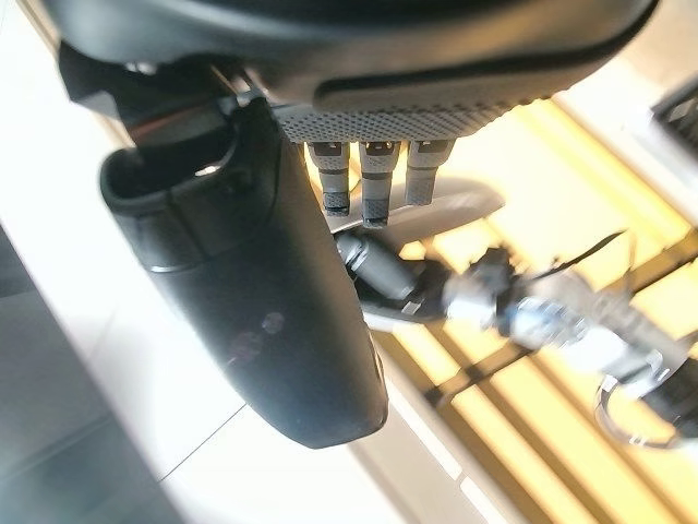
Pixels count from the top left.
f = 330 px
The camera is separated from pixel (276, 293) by 6.1 cm.
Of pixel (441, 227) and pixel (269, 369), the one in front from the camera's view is pixel (269, 369).
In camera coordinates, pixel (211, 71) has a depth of 4.8 cm.
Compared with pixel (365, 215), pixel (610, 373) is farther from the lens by 12.2 cm.
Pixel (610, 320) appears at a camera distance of 29.9 cm.
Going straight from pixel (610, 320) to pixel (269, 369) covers 34.2 cm.
